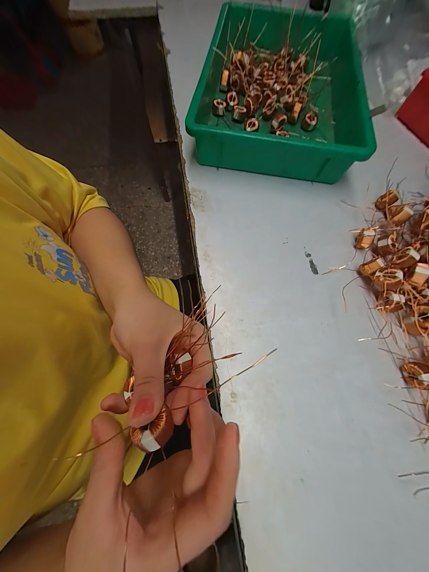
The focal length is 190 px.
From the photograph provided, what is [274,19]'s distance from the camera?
35.4 cm

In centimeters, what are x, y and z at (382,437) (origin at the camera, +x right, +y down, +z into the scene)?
(16.5, 14.9, 18.9)

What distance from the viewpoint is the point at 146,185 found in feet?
3.95

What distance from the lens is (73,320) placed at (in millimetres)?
179

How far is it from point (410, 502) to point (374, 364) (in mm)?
115

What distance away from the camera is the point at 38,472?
0.515 ft

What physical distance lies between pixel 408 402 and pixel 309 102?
1.494ft

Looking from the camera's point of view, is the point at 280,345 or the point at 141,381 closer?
the point at 141,381

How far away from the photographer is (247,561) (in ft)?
0.52

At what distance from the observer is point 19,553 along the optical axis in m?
0.17

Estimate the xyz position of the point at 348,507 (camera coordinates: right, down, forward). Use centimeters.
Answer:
(12.0, 19.9, 17.3)

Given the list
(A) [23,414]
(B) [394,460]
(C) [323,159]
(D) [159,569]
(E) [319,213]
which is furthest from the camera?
(E) [319,213]

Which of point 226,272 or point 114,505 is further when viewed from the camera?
point 226,272

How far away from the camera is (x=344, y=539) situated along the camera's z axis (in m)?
0.17

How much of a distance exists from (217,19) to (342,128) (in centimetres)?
29.3

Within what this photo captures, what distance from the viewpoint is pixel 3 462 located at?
139mm

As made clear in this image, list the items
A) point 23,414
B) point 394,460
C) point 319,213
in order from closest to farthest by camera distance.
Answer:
point 23,414 < point 394,460 < point 319,213

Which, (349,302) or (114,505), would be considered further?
(349,302)

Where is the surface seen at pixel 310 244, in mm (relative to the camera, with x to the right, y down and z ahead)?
(133, -58, 266)

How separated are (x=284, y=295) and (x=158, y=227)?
1029mm

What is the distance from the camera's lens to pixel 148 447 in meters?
0.11

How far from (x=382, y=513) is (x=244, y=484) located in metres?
0.12

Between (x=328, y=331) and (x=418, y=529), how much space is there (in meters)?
0.17
